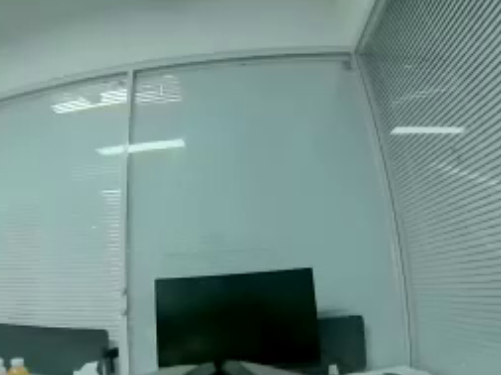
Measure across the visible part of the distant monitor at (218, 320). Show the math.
Physical size ≈ 65.1 cm
Edge pixels: (157, 323), (316, 316)
Size in the image = sqrt((316 - 157)^2 + (323 - 316)^2) = 159 px
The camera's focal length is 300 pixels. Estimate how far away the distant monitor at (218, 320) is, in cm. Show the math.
Distance from the camera = focal length * physical size / size in the image = 300 * 65.1 / 159 = 122.8 cm
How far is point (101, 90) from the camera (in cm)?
164.5
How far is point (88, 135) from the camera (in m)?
1.584
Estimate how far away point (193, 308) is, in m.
1.206
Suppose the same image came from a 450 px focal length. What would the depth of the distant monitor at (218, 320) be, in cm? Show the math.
Distance from the camera = focal length * physical size / size in the image = 450 * 65.1 / 159 = 184.2 cm
